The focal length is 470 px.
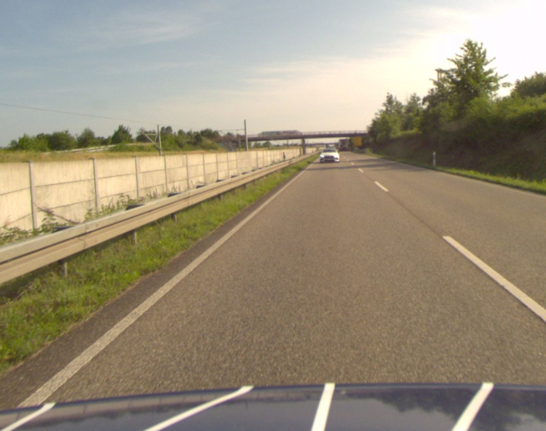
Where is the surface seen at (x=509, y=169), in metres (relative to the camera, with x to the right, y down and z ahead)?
(11.65, -2.19, 21.44)

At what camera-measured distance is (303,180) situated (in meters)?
22.6

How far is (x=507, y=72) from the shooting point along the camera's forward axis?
3421cm

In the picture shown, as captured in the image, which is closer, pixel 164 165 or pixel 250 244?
pixel 250 244

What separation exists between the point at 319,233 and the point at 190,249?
7.97 ft

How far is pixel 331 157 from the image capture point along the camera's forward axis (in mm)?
43683

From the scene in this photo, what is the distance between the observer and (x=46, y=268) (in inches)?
207

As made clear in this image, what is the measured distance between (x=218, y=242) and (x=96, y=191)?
1764 centimetres

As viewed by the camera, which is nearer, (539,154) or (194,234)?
(194,234)

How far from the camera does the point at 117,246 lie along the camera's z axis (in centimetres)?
679

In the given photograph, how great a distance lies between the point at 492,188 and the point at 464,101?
22.0m

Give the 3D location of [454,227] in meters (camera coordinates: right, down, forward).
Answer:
(3.50, 0.24, 8.65)

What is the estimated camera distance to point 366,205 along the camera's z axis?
12.6 metres

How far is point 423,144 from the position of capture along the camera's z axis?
50769mm

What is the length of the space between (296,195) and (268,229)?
6508 millimetres

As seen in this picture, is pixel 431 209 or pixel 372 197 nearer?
pixel 431 209

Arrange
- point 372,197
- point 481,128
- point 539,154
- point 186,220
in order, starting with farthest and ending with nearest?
point 481,128
point 539,154
point 372,197
point 186,220

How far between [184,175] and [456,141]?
21834 mm

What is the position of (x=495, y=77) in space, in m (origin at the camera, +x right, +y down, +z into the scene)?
(17.92, -10.93, 34.36)

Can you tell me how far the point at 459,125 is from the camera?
3512 cm

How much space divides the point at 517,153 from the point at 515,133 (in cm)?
273

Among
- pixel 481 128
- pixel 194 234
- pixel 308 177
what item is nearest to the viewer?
pixel 194 234

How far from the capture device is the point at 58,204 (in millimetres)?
21531
